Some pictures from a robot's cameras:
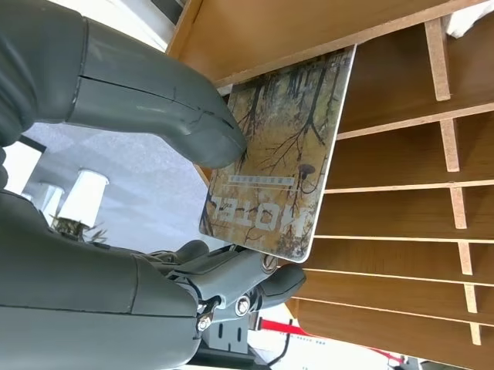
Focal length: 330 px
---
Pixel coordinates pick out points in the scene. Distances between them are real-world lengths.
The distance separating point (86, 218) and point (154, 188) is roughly 0.56 m.
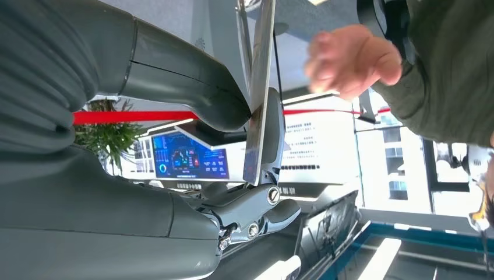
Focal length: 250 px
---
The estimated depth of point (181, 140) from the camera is 6.47 m.
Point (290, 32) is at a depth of 2.44 m.
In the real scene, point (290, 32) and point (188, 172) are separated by 4.81 m, point to point.
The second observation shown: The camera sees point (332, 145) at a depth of 4.60 m.
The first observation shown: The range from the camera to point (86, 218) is 2.46 m.
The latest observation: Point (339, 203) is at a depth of 2.91 m.
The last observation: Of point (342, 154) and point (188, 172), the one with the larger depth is point (188, 172).
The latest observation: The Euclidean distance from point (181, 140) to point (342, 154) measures 3.92 m.
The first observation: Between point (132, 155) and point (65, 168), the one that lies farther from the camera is point (65, 168).
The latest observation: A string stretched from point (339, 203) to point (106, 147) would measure 2.58 m.
